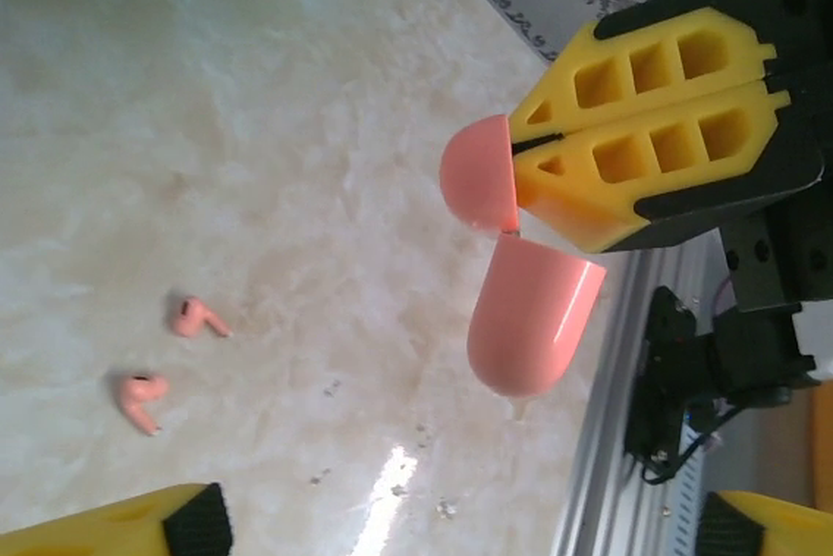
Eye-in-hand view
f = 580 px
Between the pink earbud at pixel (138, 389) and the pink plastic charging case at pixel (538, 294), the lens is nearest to the pink plastic charging case.
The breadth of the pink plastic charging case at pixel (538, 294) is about 2 cm.
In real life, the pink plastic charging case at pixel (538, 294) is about 3 cm long.
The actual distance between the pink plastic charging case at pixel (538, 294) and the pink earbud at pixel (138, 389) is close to 25 cm.
